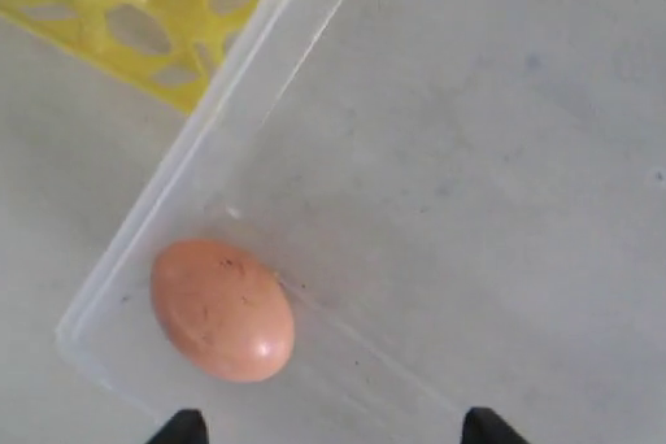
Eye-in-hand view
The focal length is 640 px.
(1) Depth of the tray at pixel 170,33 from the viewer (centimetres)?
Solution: about 23.8 centimetres
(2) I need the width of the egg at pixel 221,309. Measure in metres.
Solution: about 0.058 metres
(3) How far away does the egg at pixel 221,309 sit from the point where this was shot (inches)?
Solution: about 8.2 inches
